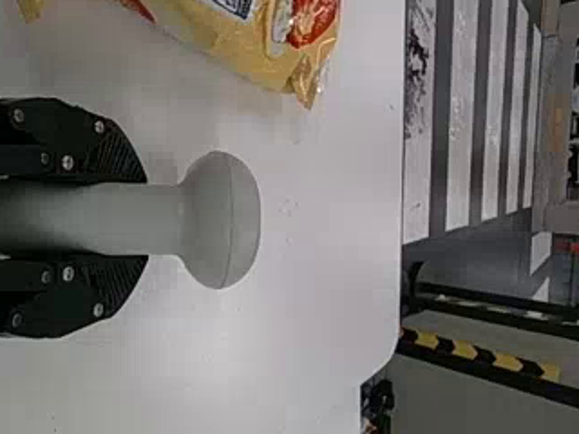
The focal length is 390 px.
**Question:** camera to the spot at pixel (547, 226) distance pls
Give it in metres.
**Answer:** 5.618 metres.

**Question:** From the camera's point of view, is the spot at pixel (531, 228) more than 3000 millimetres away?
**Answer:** yes

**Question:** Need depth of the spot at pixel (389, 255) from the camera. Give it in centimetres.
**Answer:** 49.3 centimetres.

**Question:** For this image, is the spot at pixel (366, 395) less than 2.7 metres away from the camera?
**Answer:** yes

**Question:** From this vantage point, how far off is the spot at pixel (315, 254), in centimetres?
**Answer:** About 37.4 centimetres.

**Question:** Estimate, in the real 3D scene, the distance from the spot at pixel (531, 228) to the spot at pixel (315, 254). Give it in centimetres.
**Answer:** That's roughly 623.7 centimetres.

